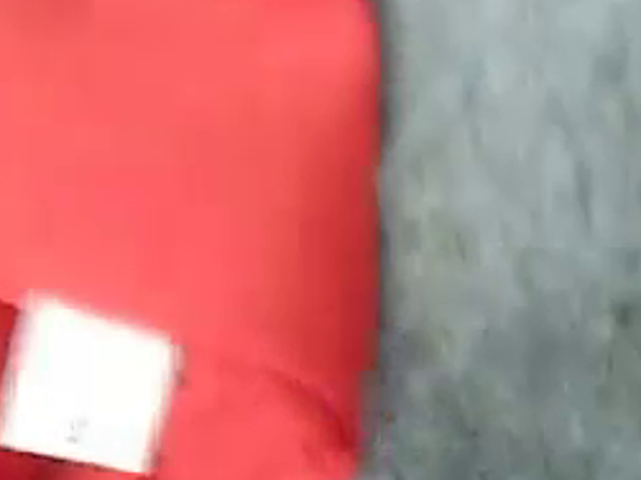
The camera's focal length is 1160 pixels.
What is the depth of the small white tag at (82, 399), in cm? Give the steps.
True size: about 2.0 cm
Opposite edges: (68, 461), (103, 317)
Size in pixels = sqrt((103 - 68)^2 + (461 - 317)^2) = 148 px
Distance = focal length * true size / size in pixels = 1160 * 2.0 / 148 = 15.7 cm
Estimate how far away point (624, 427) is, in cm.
15.5
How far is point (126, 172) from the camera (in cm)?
15.5
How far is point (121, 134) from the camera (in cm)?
15.6
